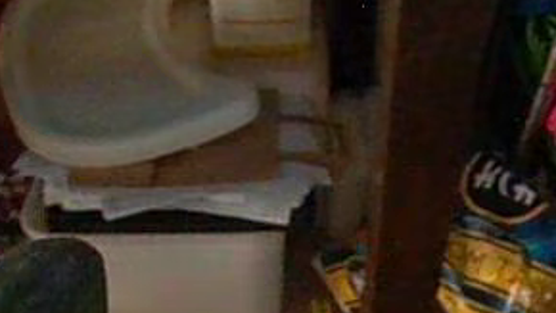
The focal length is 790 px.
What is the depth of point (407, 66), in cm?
54.7
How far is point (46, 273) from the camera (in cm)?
8.5
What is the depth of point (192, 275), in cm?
98.3
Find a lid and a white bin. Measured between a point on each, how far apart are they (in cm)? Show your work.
Lid: at (100, 93), depth ≈ 97.9 cm
White bin: at (194, 285), depth ≈ 99.7 cm
Difference in the image plane ≈ 26.6 cm
Depth difference = 99.7 - 97.9 = 1.8 cm
Straight-line distance = sqrt(difference in the image plane^2 + depth difference^2) = sqrt(26.6^2 + 1.8^2) = 26.7 cm
